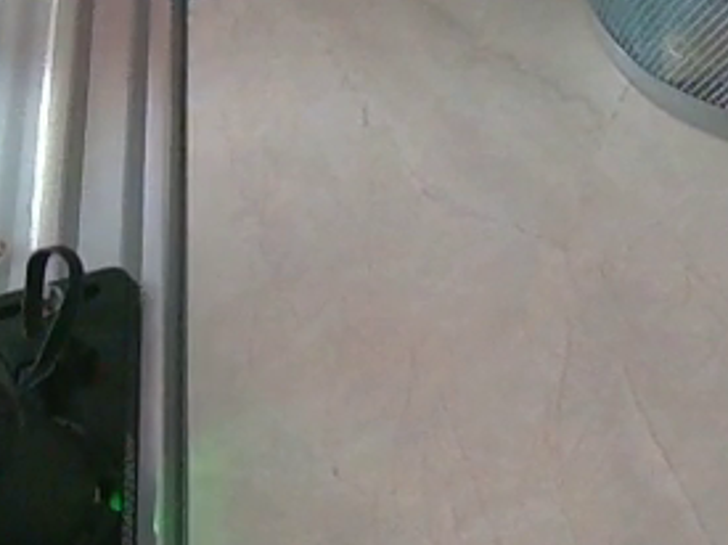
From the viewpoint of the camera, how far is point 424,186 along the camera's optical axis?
40.7cm

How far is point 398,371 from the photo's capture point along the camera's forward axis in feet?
1.208

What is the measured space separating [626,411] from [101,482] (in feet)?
0.598

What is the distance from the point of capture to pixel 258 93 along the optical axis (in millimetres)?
461

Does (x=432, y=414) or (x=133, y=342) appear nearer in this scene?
(x=432, y=414)

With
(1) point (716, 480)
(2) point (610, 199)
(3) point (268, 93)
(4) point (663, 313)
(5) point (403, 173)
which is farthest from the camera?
(3) point (268, 93)

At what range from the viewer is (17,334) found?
16.47 inches

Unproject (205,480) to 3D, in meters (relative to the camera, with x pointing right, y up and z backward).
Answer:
(-0.056, -0.074, -0.370)

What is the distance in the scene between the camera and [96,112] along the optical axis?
487 millimetres

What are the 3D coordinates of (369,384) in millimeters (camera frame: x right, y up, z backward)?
(2, -40, -369)

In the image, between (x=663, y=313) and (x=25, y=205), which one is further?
(x=25, y=205)

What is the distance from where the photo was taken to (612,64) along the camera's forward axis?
412mm

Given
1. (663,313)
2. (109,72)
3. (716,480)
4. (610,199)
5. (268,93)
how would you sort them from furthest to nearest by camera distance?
1. (109,72)
2. (268,93)
3. (610,199)
4. (663,313)
5. (716,480)

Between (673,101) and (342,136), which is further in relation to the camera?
(342,136)

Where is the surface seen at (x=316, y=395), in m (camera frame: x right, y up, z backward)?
(-0.017, -0.044, -0.373)

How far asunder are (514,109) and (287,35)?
0.118 meters

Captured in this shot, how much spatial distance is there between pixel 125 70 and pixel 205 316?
0.479 ft

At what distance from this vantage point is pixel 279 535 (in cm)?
34.9

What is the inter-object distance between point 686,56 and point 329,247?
148 mm

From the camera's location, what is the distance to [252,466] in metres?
0.366

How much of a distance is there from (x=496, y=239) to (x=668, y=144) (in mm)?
73

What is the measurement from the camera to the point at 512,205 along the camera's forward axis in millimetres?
390

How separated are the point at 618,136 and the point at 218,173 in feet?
0.539
